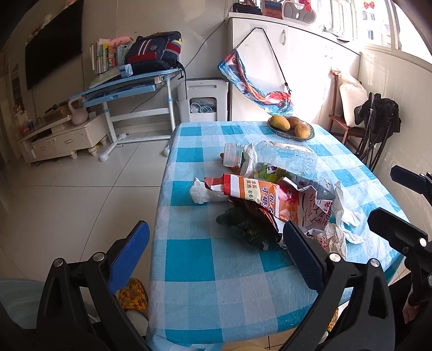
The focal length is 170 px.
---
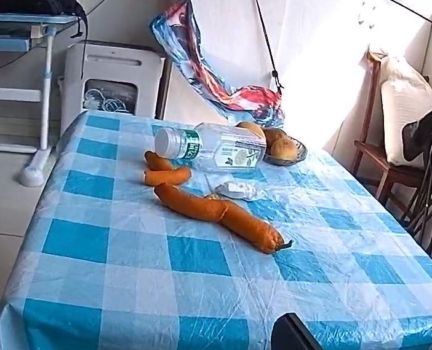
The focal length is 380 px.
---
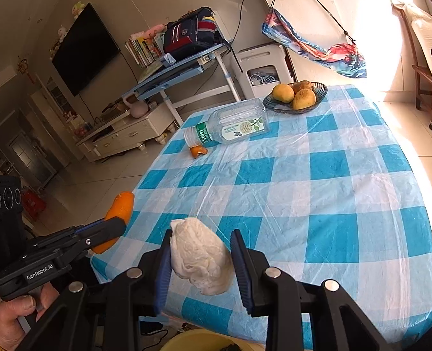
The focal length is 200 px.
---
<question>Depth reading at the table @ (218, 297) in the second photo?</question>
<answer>29.1 cm</answer>
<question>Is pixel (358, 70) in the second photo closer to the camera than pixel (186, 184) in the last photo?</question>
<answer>No</answer>
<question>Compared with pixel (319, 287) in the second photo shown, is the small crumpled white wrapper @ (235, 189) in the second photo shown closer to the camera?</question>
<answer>No</answer>
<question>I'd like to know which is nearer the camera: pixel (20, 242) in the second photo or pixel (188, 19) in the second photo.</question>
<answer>Pixel (20, 242) in the second photo</answer>
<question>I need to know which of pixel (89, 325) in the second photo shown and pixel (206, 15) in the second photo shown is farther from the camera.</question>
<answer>Pixel (206, 15) in the second photo shown</answer>
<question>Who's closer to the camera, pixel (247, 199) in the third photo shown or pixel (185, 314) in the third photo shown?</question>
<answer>Pixel (185, 314) in the third photo shown</answer>
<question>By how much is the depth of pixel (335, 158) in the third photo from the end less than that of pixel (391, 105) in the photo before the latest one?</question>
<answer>110.5 cm</answer>
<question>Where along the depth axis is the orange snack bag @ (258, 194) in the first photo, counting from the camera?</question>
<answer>17.1 cm</answer>
